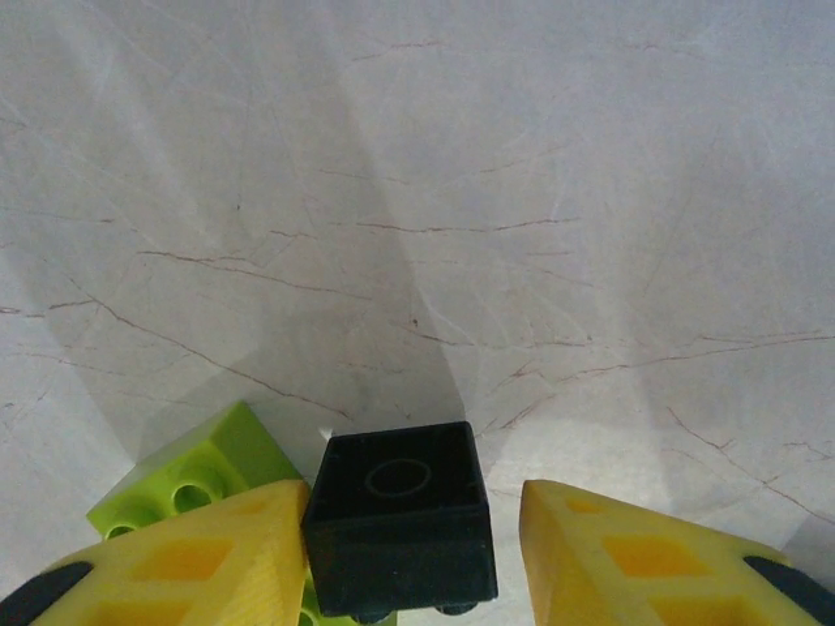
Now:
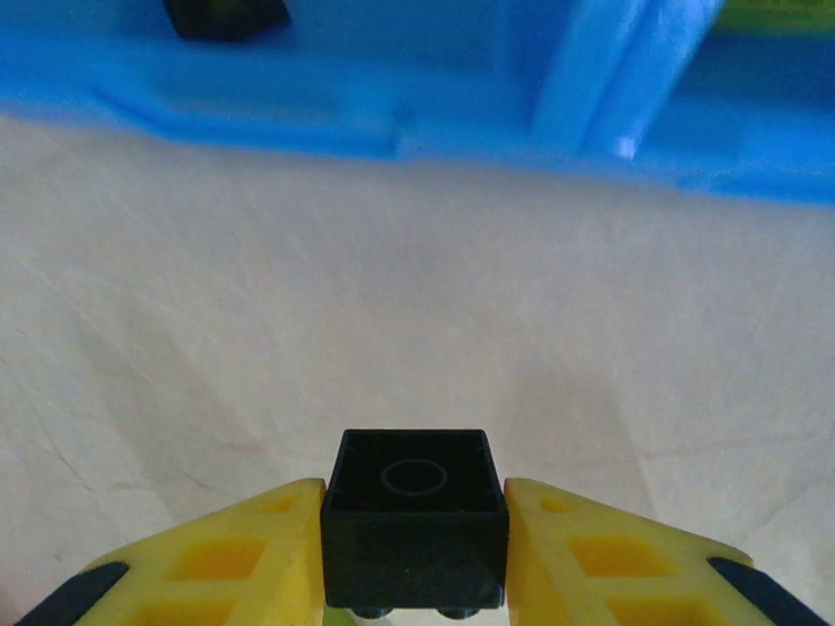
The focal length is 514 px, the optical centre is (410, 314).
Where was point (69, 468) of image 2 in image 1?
out of view
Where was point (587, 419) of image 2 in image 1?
[785, 260]
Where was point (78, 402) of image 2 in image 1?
out of view
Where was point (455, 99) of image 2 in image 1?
out of view
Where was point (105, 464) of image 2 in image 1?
out of view
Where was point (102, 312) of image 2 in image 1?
out of view
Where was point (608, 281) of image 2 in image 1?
out of view
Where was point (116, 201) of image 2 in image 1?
out of view
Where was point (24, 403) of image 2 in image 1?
out of view
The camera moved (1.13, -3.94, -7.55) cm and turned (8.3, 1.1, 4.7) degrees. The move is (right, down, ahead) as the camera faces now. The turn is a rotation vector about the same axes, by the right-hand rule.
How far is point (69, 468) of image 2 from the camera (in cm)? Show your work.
Match in image 1: out of view, so can't triangulate
Depth by eye ≈ 18.0 cm
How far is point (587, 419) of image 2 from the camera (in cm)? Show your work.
Match in image 1: (785, 260)
Lens distortion: small
Corrected for the turn = (785, 260) rotated by (-8.3, -1.1, -4.7) degrees = (764, 305)
Shift in x = 764 - 587 = 177 px
Pixels from centre = 764 - 410 = 354 px
Depth = (focal length · move right - pixels from centre · move ahead) / shift = (514 · 1.13 - 354 · (-7.55)) / 177 = (580.82 - (-2672.7)) / 177 = 3253.52 / 177 = 18.4 cm
